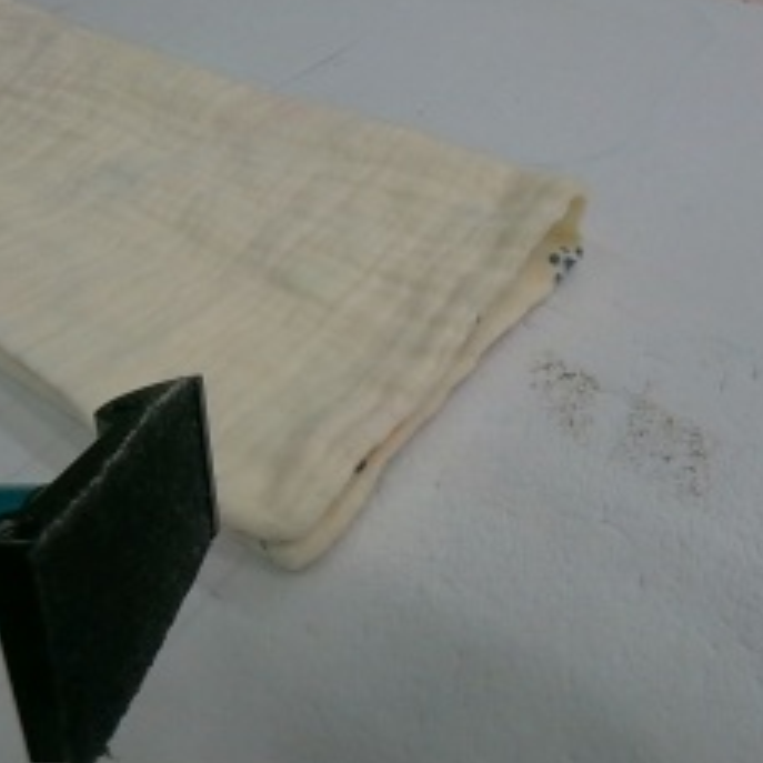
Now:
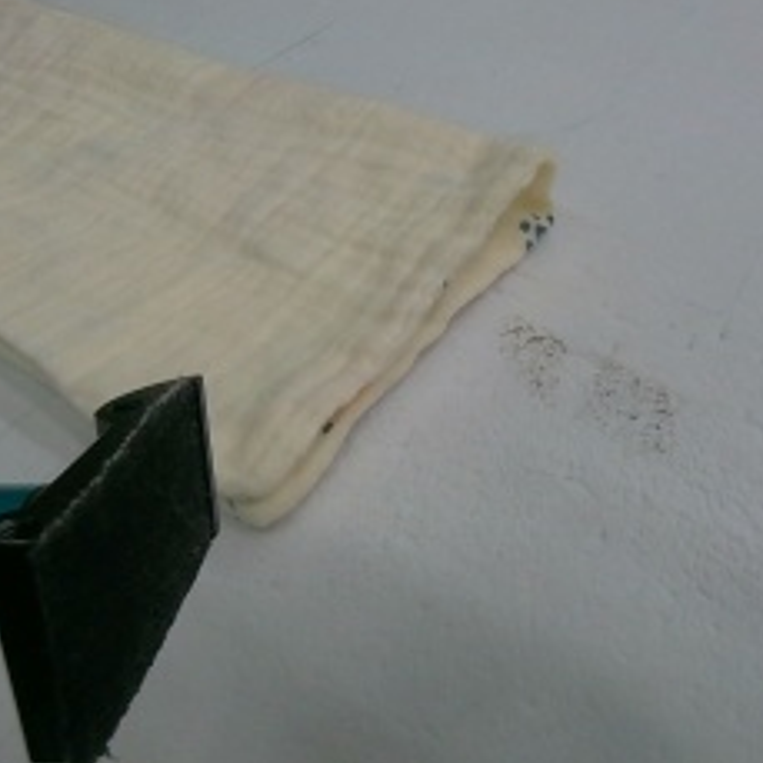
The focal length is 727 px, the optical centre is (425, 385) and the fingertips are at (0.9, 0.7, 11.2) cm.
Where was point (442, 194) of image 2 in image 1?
[472, 226]
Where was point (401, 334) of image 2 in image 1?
[434, 371]
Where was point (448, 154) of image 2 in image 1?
[477, 185]
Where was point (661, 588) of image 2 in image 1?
[702, 638]
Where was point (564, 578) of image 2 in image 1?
[603, 626]
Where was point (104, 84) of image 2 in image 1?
[127, 105]
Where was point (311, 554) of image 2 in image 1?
[345, 598]
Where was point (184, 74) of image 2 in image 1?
[208, 96]
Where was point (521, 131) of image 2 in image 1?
[546, 161]
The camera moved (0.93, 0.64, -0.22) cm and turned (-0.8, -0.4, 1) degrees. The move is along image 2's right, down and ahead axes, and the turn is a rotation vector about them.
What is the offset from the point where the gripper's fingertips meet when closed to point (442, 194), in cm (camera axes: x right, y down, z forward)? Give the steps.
In image 1: (472, 226)
Lens distortion: small
Without the rotation = (472, 226) rotated by (0.8, 0.4, -1) degrees = (474, 214)
Disparity in x = 474 - 442 = 32 px
Pixels from centre = 474 - 425 = 49 px
Depth = (focal length · move right - pixels from centre · move ahead) / disparity = (727 · 0.93 - 49 · (-0.22)) / 32 = (676.11 - (-10.78)) / 32 = 686.89 / 32 = 21.5 cm
Right of the camera = (x - centre x) · depth / focal length = (442 - 425) · 21.5 / 727 = 0.5 cm
Down from the camera = (y - centre y) · depth / focal length = (194 - 385) · 21.5 / 727 = -5.6 cm
Offset = (right, down, depth) - fingertips = (0.5, -5.6, 21.5) - (0.9, 0.7, 11.2) = (-0.4, -6.3, 10.3) cm
Between the fingers? no
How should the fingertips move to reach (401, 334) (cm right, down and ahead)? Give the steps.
In image 1: (434, 371)
Lens distortion: small
Without the rotation = (434, 371) rotated by (0.8, 0.4, -1) degrees = (439, 361)
Disparity in x = 439 - 401 = 38 px
Pixels from centre = 439 - 425 = 14 px
Depth = (focal length · move right - pixels from centre · move ahead) / disparity = (727 · 0.93 - 14 · (-0.22)) / 38 = (676.11 - (-3.08)) / 38 = 679.19 / 38 = 17.9 cm
Right of the camera = (x - centre x) · depth / focal length = (401 - 425) · 17.9 / 727 = -0.6 cm
Down from the camera = (y - centre y) · depth / focal length = (334 - 385) · 17.9 / 727 = -1.3 cm
Offset = (right, down, depth) - fingertips = (-0.6, -1.3, 17.9) - (0.9, 0.7, 11.2) = (-1.5, -2.0, 6.7) cm
Between the fingers? no
